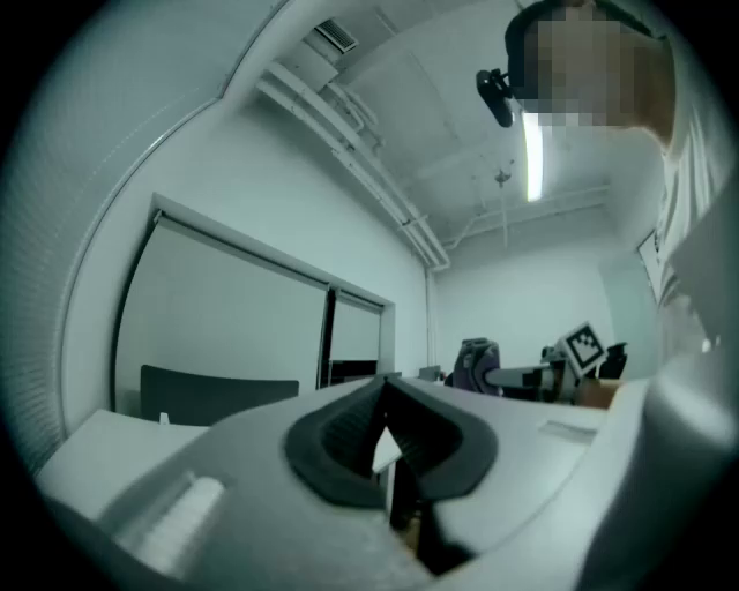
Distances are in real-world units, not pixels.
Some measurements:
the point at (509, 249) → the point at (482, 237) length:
0.56 m
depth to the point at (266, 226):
0.97 m
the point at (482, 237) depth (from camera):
2.85 m
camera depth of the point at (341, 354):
1.54 m
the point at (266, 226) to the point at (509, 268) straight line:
3.22 m
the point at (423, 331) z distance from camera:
2.66 m
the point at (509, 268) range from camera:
2.42 m
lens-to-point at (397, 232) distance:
2.46 m
